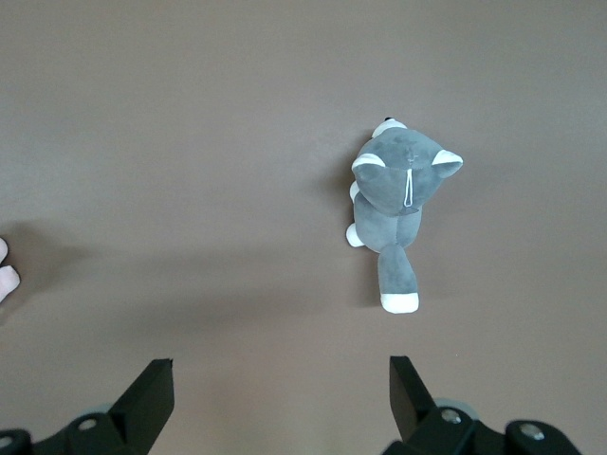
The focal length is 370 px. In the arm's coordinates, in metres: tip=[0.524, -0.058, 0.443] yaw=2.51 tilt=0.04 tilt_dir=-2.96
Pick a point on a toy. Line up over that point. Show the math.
Toy: at (401, 166)
Spot straight below the gripper: (289, 241)
Offset right in the image ~ 0.141 m
Offset up in the image ~ 0.109 m
Image right, in the arm's axes = (cos(yaw), sin(yaw)) = (cos(2.51), sin(2.51)) = (-0.807, 0.590)
Image up, in the arm's axes = (-sin(yaw), cos(yaw)) = (-0.590, -0.807)
Move = offset right * image right + offset up * image up = 0.141 * (-0.807, 0.590) + 0.109 * (-0.590, -0.807) = (-0.178, -0.005) m
New position = tip + move = (0.524, -0.058) + (-0.178, -0.005) = (0.346, -0.063) m
Distance to move = sqrt((-0.178)**2 + (-0.005)**2) = 0.178 m
Lined up to begin with (within 0.02 m)? 0.178 >= 0.02, so no
